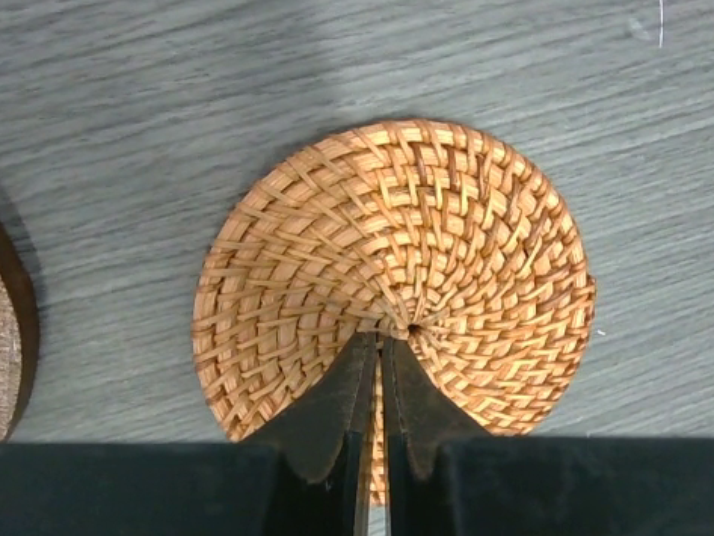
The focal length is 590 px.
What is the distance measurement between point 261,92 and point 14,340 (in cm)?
7.7

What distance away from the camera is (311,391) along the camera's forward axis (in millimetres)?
102

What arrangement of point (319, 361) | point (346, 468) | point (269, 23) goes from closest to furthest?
point (346, 468), point (269, 23), point (319, 361)

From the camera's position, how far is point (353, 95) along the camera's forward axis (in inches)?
5.42

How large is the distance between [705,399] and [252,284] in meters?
0.152

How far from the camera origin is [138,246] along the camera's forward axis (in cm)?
13.9

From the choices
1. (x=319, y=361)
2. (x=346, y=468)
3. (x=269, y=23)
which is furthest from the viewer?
(x=319, y=361)

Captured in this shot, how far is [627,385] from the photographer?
0.589ft

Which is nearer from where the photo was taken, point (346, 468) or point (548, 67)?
point (346, 468)

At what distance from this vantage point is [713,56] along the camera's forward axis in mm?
151

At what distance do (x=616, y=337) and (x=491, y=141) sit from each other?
2.96 inches

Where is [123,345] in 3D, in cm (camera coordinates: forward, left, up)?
(14.6, 5.7, -1.9)

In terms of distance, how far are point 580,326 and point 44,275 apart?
0.136 m

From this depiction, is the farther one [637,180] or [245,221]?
[637,180]

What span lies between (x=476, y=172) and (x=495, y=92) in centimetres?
2.0

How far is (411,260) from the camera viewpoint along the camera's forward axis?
0.476ft

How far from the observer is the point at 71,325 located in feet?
0.467

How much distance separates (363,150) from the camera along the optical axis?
0.136 metres

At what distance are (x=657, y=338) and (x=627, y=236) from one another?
37 millimetres

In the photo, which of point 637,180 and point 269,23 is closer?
point 269,23

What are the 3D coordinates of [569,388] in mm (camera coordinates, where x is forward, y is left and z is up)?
(175, -64, -37)

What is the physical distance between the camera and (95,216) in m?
0.136

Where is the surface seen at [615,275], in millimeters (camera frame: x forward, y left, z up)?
(166, -74, -2)
